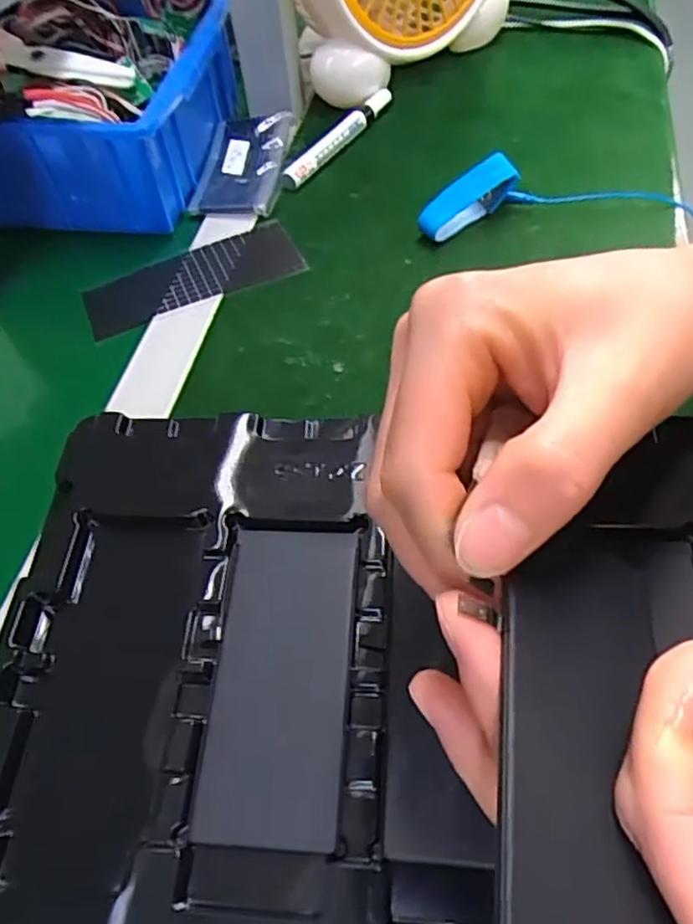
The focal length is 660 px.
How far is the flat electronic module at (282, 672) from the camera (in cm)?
23.5
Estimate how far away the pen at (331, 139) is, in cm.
52.1
